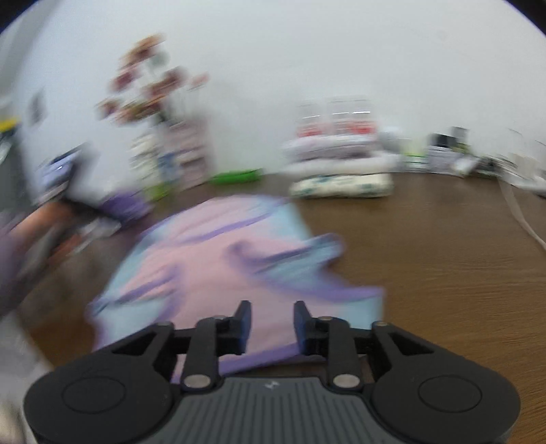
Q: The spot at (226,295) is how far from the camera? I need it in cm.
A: The spot at (226,295) sits about 25.0cm away.
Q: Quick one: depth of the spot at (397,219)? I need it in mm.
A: Roughly 355mm.
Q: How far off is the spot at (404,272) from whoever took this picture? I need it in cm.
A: Estimated at 24.1cm.
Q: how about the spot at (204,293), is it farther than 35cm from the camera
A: nope
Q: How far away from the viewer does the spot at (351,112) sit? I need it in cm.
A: Depth: 64.5cm.
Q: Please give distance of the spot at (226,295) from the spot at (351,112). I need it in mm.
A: Straight line: 649mm.
